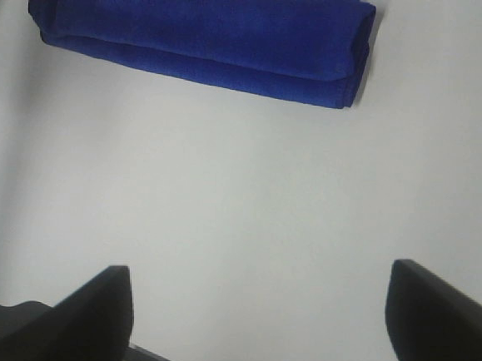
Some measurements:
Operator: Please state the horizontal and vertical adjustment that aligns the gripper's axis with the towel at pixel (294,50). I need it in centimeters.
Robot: 3.6 right / 5.4 up
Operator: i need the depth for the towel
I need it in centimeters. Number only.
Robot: 33.6
